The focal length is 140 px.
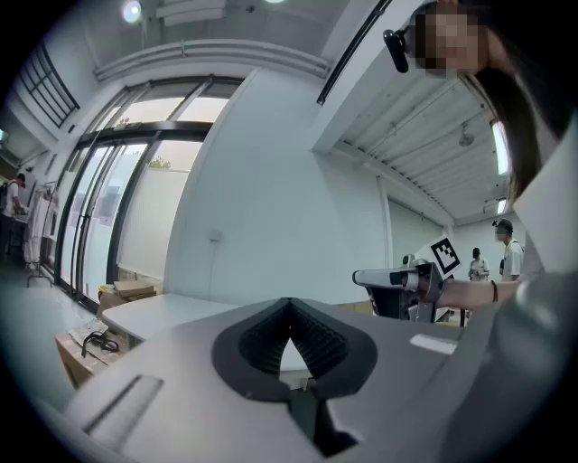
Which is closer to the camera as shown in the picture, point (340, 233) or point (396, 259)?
point (340, 233)

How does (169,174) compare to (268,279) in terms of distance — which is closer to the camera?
(268,279)

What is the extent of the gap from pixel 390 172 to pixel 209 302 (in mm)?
2818

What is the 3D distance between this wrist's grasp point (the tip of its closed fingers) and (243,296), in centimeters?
105.3

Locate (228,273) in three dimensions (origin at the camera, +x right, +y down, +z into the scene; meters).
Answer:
(-0.464, 0.336, 0.995)

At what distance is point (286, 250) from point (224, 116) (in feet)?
5.742

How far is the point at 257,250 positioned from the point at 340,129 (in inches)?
57.92

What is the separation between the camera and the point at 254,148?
4.264ft

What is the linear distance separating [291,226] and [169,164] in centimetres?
181.8

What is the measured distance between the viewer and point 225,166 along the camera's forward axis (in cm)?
117.3

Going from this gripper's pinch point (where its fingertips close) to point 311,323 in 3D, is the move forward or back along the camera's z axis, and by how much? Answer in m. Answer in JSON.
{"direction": "back", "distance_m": 0.032}

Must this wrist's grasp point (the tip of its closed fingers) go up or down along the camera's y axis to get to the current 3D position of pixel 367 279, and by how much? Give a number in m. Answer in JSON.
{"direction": "down", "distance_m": 0.026}

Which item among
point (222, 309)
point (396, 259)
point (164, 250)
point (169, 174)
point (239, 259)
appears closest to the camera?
point (222, 309)

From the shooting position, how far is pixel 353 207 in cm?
149.0

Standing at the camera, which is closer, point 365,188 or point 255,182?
point 255,182

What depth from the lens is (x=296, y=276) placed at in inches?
44.77

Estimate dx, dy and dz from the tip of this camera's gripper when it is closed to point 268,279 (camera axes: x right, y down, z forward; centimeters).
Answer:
(-16.6, 34.7, 95.7)

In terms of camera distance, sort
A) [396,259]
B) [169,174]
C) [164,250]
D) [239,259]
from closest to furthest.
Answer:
[239,259]
[164,250]
[169,174]
[396,259]

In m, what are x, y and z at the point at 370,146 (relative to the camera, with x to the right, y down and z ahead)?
(1.157, -1.188, 1.557)

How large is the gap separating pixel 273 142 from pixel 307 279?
1.494m

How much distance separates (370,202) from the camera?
1.611 m

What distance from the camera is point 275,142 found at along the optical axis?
1.393 metres

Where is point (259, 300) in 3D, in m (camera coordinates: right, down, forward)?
(-0.228, 0.560, 1.010)

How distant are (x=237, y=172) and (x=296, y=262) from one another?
100.0 centimetres

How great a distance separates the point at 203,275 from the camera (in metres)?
0.937

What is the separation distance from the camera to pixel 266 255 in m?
1.107

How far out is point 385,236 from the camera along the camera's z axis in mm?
1558
